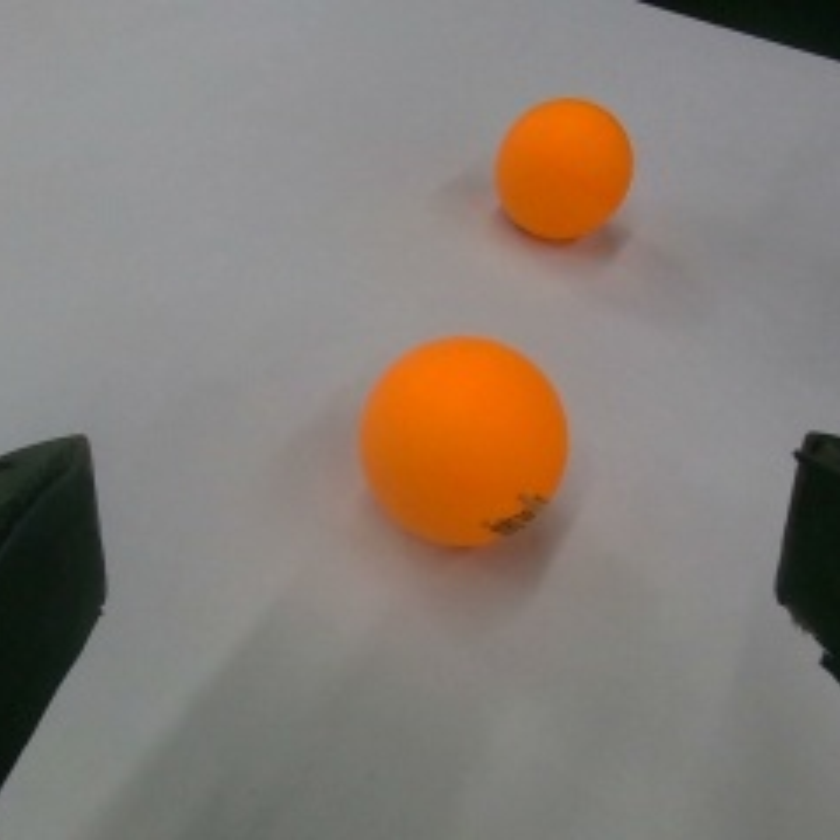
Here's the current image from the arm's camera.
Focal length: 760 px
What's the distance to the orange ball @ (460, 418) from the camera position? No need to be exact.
13 centimeters
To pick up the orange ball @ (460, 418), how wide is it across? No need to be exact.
4 centimeters
